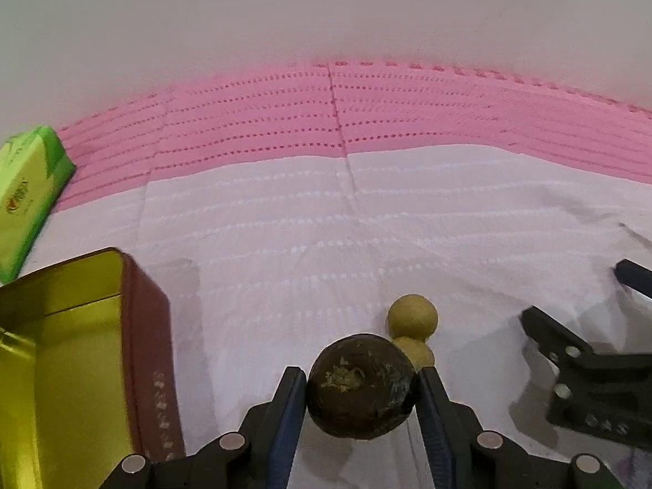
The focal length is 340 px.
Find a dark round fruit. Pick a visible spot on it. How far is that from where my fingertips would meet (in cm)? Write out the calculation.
Where the fingertips would meet: pixel (360, 378), depth ~ 13.1 cm
Dark round fruit: pixel (361, 392), depth ~ 10.9 cm
Ahead = object depth - fingertip depth = 10.9 - 13.1 = -2.2 cm
Right of the fingertips ~ 0.0 cm
Down from the fingertips ~ -0.1 cm
Straight-line distance = sqrt(ahead**2 + right**2 + down**2) = sqrt((-2.2)**2 + 0.0**2 + (-0.1)**2) = 2.2 cm
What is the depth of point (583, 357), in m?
0.14
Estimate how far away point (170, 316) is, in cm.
17.7
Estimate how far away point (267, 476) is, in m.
0.07
